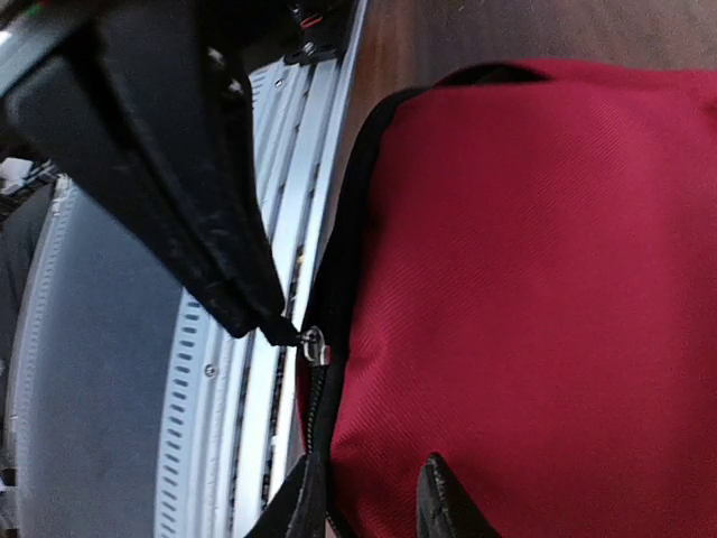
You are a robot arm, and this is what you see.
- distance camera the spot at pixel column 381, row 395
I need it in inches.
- roughly 3.9 in
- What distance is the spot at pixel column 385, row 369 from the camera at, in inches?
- roughly 4.0 in
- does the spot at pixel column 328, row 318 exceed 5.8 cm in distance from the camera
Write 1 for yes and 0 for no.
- 1
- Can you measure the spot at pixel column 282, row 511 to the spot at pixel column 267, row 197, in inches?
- roughly 10.7 in
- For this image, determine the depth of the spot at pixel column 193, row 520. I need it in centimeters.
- roughly 23.6 cm
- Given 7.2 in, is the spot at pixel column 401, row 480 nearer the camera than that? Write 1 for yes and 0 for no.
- 1
